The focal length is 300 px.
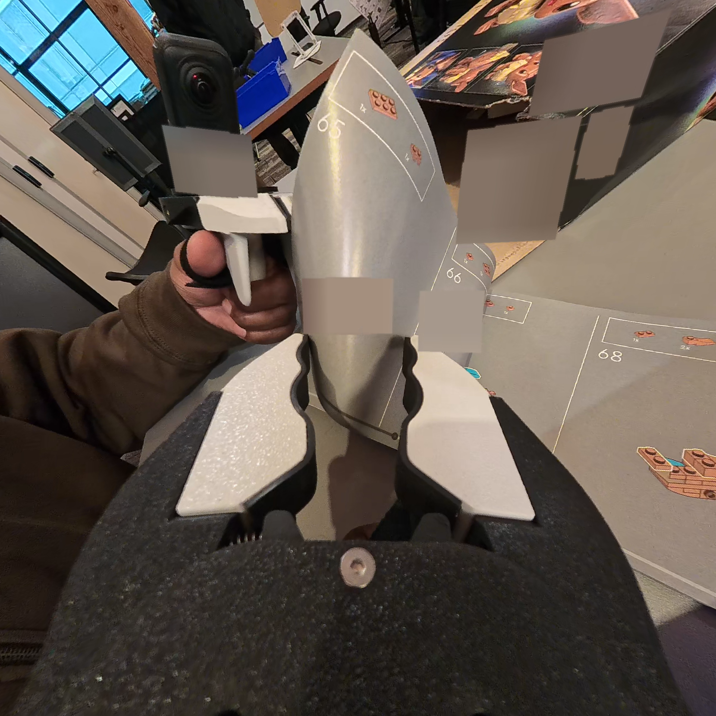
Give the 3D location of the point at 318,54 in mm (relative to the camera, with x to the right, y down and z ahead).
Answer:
(-199, -1540, 1523)

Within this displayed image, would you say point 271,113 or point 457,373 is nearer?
point 457,373

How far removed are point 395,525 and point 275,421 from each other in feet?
0.42

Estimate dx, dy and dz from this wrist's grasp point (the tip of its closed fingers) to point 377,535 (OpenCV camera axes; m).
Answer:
(0.012, 0.112, 0.030)

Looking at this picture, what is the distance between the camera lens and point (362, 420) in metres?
0.13

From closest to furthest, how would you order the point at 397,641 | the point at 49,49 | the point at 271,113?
the point at 397,641 → the point at 271,113 → the point at 49,49

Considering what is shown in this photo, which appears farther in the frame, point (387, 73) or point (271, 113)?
point (271, 113)

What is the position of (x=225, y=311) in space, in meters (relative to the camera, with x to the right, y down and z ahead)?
(-0.107, -0.037, 0.242)

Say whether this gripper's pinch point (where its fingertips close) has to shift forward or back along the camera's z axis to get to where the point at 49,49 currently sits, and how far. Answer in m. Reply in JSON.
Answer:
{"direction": "forward", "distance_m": 3.600}

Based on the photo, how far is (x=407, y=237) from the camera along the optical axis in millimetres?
129

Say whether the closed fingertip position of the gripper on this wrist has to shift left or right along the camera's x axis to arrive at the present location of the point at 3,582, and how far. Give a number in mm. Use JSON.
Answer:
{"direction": "left", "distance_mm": 239}

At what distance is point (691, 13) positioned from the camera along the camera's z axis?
16.6 cm

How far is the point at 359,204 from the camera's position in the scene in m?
0.12

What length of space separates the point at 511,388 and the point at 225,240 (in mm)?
180

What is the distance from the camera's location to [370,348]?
12.5cm

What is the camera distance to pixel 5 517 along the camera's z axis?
22.3 centimetres

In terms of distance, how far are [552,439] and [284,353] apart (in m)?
0.14

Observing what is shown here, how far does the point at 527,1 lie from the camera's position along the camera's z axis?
266 mm

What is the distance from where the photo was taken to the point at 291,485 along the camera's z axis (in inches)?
2.71

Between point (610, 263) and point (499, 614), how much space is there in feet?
0.75

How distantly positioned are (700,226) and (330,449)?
27.0 cm

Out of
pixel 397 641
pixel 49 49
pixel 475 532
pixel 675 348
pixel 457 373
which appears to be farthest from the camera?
pixel 49 49

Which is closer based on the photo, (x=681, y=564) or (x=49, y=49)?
(x=681, y=564)

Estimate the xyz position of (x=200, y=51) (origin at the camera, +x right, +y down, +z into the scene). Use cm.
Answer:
(-9.6, -18.7, 18.3)

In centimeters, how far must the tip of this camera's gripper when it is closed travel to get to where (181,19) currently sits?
264.6

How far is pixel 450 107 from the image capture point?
1.252 feet

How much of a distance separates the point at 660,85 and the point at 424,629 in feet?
0.96
